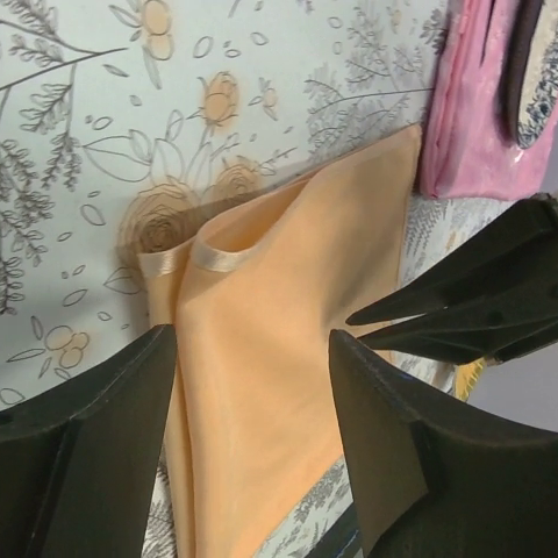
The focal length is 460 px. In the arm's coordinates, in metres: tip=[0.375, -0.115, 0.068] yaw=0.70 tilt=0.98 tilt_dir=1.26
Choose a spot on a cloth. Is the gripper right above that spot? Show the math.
Cloth: pixel (458, 119)
Where the gripper would land: (164, 302)
Gap right in the picture ≈ 0.262 m
Gap up in the picture ≈ 0.052 m
Picture right, in the arm's axes = (cos(yaw), sin(yaw)) = (cos(0.70), sin(0.70)) = (0.765, 0.644)
Picture up, in the arm's axes = (-sin(yaw), cos(yaw)) = (-0.644, 0.765)
Move = gap right · picture right + gap up · picture up = 0.262 · (0.765, 0.644) + 0.052 · (-0.644, 0.765) = (0.167, 0.209) m
Target = tip + move = (0.375, -0.115) + (0.167, 0.209) = (0.542, 0.094) m
Distance to move = √(0.167² + 0.209²) = 0.268 m
Lined up (within 0.02 m)? 0.268 ≥ 0.02, so no
